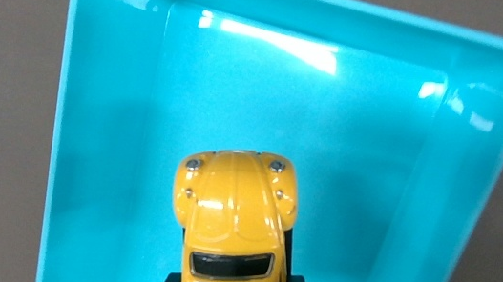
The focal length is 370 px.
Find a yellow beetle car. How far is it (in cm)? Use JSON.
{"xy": [235, 195], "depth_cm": 13.4}
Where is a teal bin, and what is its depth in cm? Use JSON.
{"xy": [396, 110], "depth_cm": 27.8}
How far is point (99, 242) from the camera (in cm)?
30.9
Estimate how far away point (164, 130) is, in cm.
31.7
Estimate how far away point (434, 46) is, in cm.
21.0
